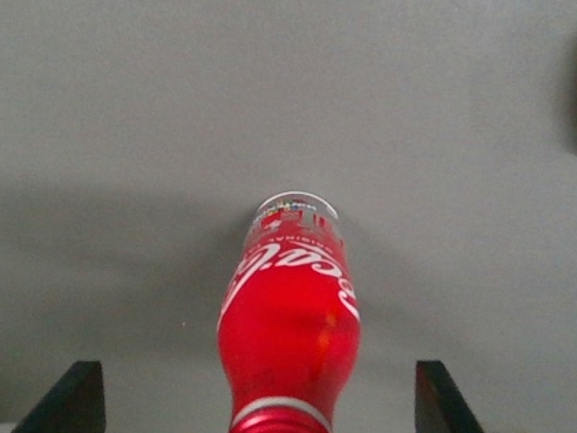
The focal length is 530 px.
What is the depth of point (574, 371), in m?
0.318
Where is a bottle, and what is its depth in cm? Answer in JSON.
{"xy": [287, 329], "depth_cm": 16.2}
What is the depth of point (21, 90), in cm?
27.9
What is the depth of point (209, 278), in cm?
30.4
